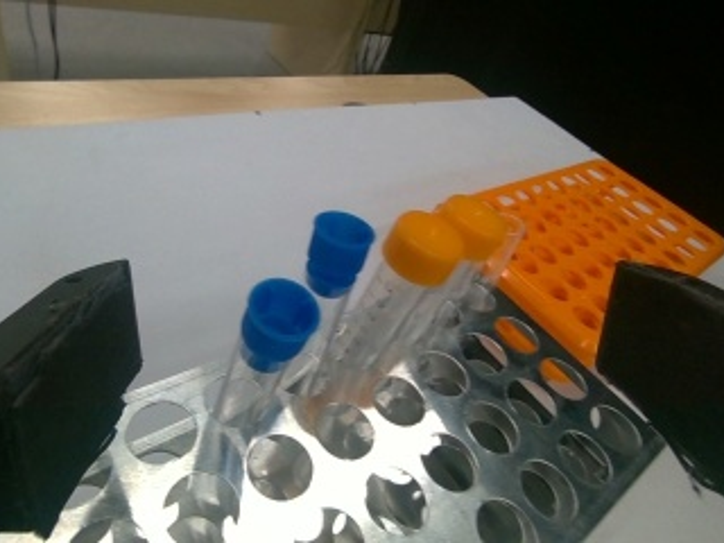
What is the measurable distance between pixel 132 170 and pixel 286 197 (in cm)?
10.5

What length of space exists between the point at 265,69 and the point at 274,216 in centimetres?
198.8

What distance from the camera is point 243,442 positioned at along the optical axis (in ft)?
0.436

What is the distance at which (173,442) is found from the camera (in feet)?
0.413

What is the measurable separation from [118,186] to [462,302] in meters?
0.226

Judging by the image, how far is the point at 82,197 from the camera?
0.281 meters

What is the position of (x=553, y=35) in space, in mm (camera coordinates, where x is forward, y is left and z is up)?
(1250, -467, 582)

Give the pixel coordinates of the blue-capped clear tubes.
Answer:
(274,329)

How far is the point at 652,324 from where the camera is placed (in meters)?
0.091

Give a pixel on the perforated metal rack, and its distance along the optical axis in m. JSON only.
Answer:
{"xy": [471, 453], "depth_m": 0.156}

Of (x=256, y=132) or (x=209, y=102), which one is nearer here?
(x=256, y=132)

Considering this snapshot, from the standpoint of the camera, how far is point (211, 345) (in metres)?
0.240

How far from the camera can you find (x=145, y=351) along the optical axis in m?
0.224

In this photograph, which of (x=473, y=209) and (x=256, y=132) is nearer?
(x=473, y=209)

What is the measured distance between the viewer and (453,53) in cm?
145.6

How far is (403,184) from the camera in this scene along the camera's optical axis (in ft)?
1.361

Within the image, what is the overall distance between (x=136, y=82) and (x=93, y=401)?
1.467 feet

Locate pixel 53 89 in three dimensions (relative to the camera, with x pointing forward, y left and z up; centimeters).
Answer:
(38.6, 25.8, 15.3)

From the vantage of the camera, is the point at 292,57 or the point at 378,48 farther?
the point at 292,57
